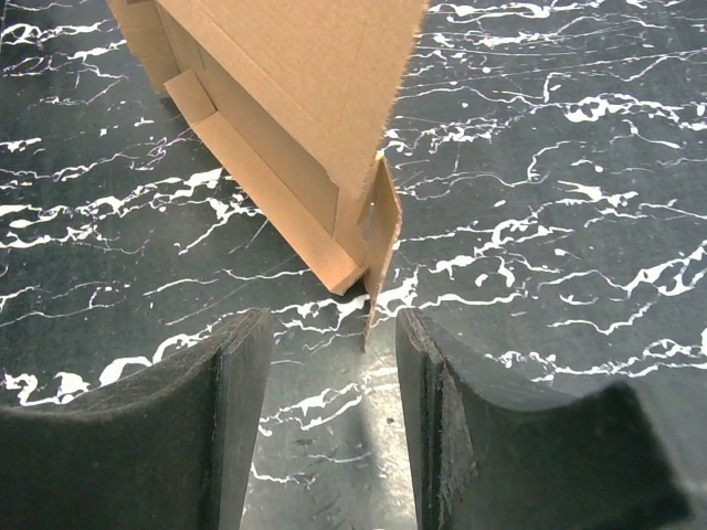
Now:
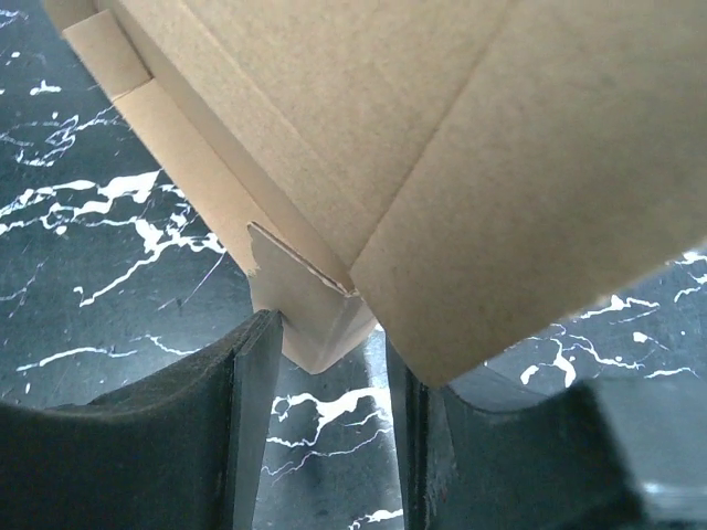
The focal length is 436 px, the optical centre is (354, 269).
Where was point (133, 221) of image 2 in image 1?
[208, 200]
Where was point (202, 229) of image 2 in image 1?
[254, 202]
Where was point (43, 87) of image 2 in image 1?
[142, 121]
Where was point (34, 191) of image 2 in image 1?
[143, 186]
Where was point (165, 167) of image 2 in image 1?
[225, 165]
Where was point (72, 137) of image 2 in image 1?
[164, 151]
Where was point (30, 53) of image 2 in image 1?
[132, 100]
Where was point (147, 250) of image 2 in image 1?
[219, 217]
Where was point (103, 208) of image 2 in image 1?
[188, 193]
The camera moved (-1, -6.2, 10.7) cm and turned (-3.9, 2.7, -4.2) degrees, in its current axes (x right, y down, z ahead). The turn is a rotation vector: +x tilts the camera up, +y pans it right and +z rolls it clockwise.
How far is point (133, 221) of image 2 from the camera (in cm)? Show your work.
In image 1: (208, 200)
Lens distortion: small
Without the rotation = (208, 200) rotated by (3.9, -2.7, 4.2) degrees = (189, 156)
Disparity in y = 156 - 221 = -65 px
Pixels from centre = 156 - 269 = -113 px
Depth = (focal length · move down - pixels from centre · move ahead) / disparity = (436 · (-6.2) - (-113) · 10.7) / (-65) = (-2703.2 - (-1209.1)) / (-65) = -1494.1 / (-65) = 23.0 cm
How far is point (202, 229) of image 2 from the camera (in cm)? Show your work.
In image 1: (254, 202)
Lens distortion: small
Without the rotation = (254, 202) rotated by (3.9, -2.7, 4.2) degrees = (237, 162)
Disparity in y = 162 - 229 = -67 px
Pixels from centre = 162 - 269 = -107 px
Depth = (focal length · move down - pixels from centre · move ahead) / disparity = (436 · (-6.2) - (-107) · 10.7) / (-67) = (-2703.2 - (-1144.9)) / (-67) = -1558.3 / (-67) = 23.3 cm
